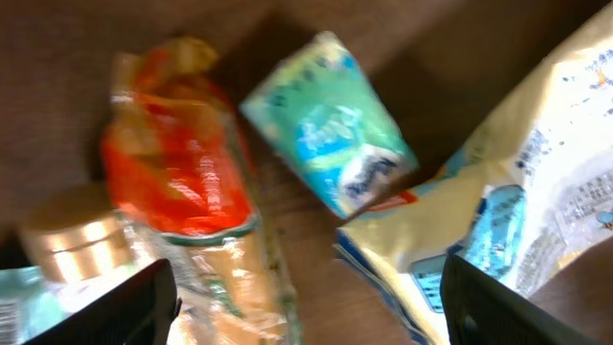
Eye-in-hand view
Report fingertip-to-small green packet at (326, 137) range. Use centimeters. Answer: about 6.9 centimetres
